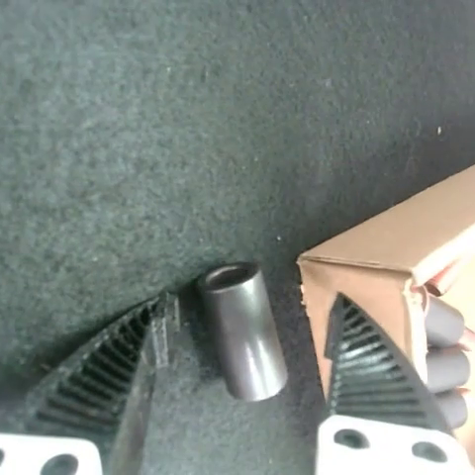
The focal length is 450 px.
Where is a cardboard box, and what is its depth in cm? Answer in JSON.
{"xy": [404, 247], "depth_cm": 14.9}
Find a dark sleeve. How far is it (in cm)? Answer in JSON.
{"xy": [244, 335], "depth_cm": 12.9}
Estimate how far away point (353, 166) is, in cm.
17.5
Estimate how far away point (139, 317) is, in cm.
11.8
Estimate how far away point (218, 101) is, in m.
0.134
